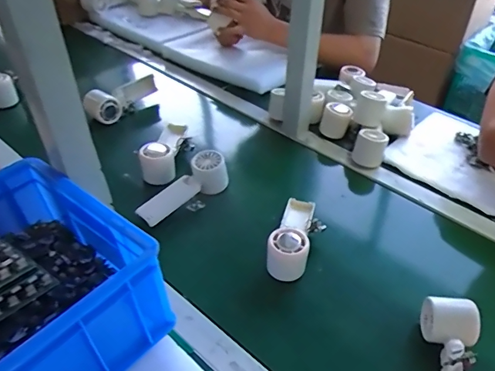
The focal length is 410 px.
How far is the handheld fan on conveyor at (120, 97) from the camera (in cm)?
88.2
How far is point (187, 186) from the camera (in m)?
0.658
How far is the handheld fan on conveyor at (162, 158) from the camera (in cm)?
75.9
